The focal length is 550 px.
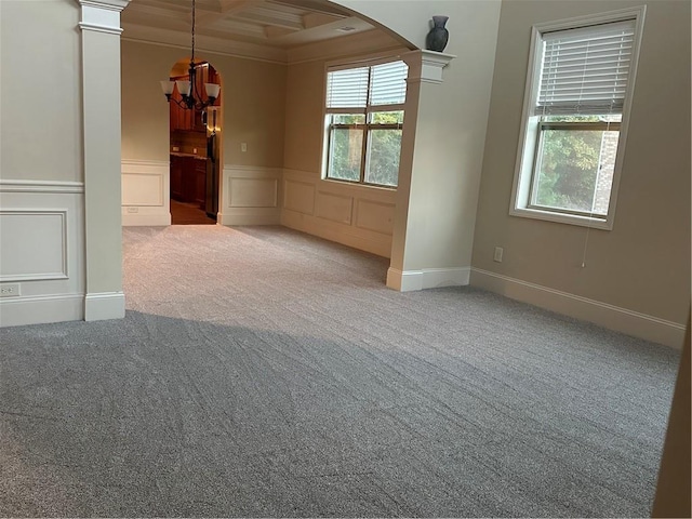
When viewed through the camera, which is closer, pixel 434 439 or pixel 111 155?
pixel 434 439

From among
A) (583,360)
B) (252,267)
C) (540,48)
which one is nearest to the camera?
(583,360)

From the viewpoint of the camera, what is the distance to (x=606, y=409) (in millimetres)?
2949

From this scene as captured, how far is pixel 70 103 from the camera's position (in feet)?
11.5

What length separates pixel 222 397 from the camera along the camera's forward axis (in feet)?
9.18

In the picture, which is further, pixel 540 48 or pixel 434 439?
pixel 540 48

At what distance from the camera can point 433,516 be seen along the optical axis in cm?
199

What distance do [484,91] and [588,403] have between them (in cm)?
318

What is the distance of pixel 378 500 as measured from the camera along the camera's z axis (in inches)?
81.0

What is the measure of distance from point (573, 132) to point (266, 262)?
3302mm

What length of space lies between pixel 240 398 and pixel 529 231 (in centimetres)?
320

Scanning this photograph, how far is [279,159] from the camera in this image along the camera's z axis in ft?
28.7

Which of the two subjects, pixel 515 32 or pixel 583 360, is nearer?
pixel 583 360

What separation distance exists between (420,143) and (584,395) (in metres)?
2.64

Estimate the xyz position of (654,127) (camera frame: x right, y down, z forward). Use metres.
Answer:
(2.24, -0.96, 4.02)

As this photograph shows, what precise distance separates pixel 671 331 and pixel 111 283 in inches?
157

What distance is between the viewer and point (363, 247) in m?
7.19

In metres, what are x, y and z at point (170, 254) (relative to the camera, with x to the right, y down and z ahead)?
(-1.94, -0.05, 6.11)

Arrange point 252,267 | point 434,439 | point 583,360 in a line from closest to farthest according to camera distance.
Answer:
point 434,439, point 583,360, point 252,267

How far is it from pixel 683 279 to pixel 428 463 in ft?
8.75

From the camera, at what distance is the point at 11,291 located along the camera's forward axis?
3.57 meters

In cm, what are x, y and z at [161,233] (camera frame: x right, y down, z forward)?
(-246, -35, 740)

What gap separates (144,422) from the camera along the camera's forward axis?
251cm
